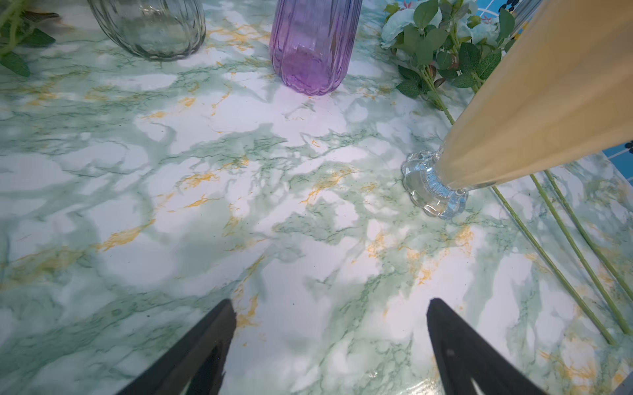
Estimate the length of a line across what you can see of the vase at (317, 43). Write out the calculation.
Real size ≈ 9.9 cm
Edge pixels: (271, 34), (351, 50)
Apparent size = √((351 - 271)² + (50 - 34)²) = 82 px
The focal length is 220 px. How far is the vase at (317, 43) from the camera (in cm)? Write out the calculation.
Distance = focal length × real size / apparent size = 220 × 9.9 / 82 = 26.6 cm
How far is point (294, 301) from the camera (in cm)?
18.8
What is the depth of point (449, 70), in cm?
42.8
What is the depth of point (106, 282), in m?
0.159
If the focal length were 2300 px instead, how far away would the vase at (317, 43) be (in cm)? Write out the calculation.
Distance = focal length × real size / apparent size = 2300 × 9.9 / 82 = 277.7 cm
